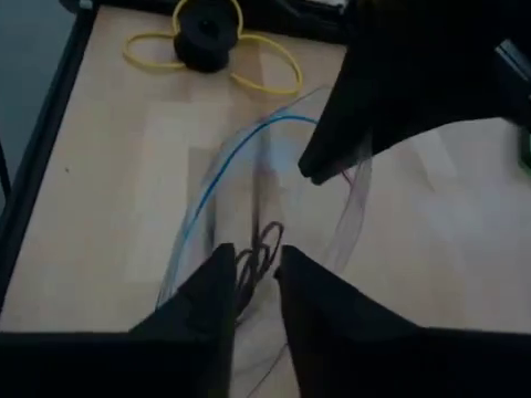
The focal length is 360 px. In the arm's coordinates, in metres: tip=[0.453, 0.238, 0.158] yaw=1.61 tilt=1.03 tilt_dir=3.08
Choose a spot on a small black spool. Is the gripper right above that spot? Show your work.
Small black spool: at (206, 39)
Going straight down, the gripper lands at: (197, 376)
Gap right in the picture ≈ -0.008 m (measured in the arm's xy plane; from this camera angle, the point appears right of the landing spot)
Gap up in the picture ≈ 0.324 m
Picture right, in the arm's axes = (cos(yaw), sin(yaw)) = (cos(1.61), sin(1.61)) = (-0.039, 0.999)
Picture up, in the arm's axes = (-sin(yaw), cos(yaw)) = (-0.999, -0.039)
Move = gap right * picture right + gap up * picture up = -0.008 * (-0.039, 0.999) + 0.324 * (-0.999, -0.039) = (-0.323, -0.021) m
Target = tip + move = (0.453, 0.238) + (-0.323, -0.021) = (0.130, 0.217) m
Length of the move = sqrt((-0.323)^2 + (-0.021)^2) = 0.324 m
Lined up (within 0.02 m)? 0.324 >= 0.02, so no
